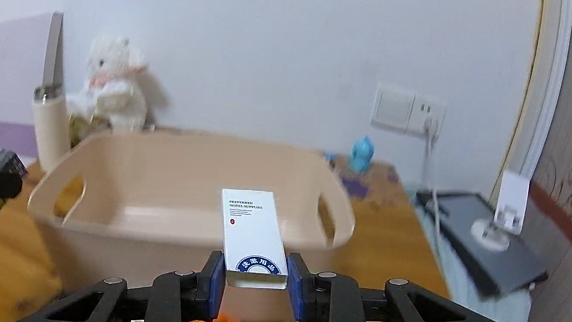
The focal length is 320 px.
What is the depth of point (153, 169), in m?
0.424
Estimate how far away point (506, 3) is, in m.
0.495
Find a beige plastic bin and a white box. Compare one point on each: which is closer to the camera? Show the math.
Beige plastic bin: at (146, 217), depth ≈ 43.8 cm
White box: at (254, 253), depth ≈ 13.7 cm
Compare the depths: 13.7 < 43.8
Closer to the camera: white box
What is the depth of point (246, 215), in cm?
15.6
